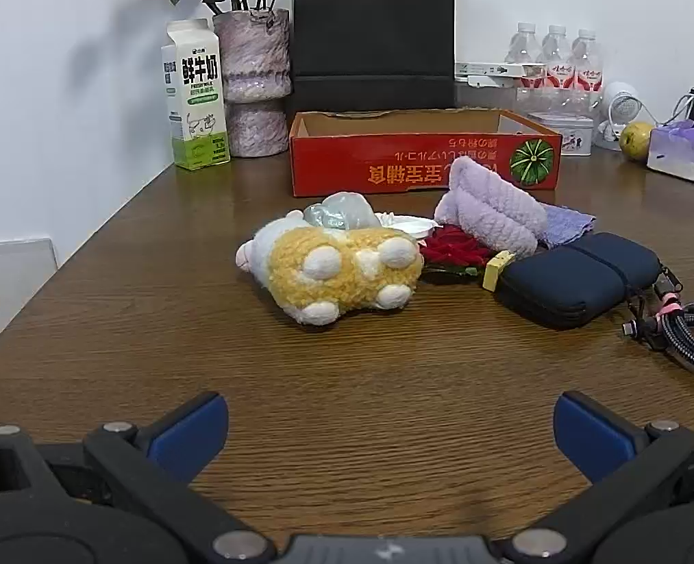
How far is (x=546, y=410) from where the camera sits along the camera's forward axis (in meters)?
0.246

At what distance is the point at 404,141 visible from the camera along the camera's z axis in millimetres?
560

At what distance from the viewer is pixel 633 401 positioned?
243mm

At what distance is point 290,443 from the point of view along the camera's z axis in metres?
0.239

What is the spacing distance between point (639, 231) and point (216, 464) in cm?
46.1

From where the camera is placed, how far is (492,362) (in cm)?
28.8

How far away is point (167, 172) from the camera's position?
2.493ft

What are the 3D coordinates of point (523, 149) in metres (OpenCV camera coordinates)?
(0.209, -0.158, 0.570)

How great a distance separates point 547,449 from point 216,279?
28.4cm

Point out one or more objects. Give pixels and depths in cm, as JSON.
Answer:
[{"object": "brown wood-grain table", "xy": [394, 362], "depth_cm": 29.6}]

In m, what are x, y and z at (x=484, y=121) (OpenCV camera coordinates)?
(0.218, -0.258, 0.773)

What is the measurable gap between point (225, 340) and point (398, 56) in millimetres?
592

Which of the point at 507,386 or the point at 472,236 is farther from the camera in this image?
the point at 472,236

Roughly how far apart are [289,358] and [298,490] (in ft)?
0.341

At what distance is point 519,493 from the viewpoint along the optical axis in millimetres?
200

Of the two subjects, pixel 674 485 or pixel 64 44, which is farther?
pixel 64 44

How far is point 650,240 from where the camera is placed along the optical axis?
44.9 cm

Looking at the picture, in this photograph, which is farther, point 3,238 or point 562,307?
point 3,238
